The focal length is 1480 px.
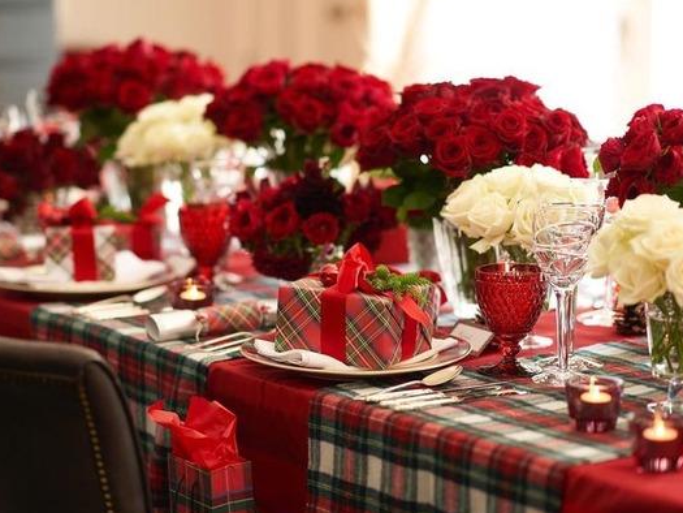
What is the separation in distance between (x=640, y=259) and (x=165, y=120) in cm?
143

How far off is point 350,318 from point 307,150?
3.00 feet

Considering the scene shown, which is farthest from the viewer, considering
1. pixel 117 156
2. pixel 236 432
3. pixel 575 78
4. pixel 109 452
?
pixel 575 78

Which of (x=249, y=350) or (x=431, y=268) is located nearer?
(x=249, y=350)

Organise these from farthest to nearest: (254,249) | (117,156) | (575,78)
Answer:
(575,78)
(117,156)
(254,249)

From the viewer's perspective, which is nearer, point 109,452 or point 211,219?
point 109,452

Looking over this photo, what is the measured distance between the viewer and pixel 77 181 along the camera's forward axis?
2955 millimetres

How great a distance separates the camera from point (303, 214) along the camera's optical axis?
7.40 ft

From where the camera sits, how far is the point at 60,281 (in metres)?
2.43

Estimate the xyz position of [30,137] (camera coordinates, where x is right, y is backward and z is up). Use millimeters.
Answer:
(-619, -2953, 237)

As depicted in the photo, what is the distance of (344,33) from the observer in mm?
5102

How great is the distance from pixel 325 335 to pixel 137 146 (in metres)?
1.12

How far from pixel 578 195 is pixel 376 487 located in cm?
52

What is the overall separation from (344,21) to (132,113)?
2087 millimetres

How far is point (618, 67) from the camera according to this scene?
4256mm

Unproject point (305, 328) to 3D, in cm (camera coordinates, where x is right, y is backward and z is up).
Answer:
(-5, -186, -9)

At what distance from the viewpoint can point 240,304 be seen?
6.98 feet

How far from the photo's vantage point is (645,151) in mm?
1762

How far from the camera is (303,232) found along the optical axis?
2241 millimetres

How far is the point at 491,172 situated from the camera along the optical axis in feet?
6.58

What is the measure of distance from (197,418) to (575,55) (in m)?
2.74

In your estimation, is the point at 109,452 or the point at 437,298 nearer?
the point at 109,452

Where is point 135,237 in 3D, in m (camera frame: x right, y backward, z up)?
(-0.35, -2.54, 0.03)
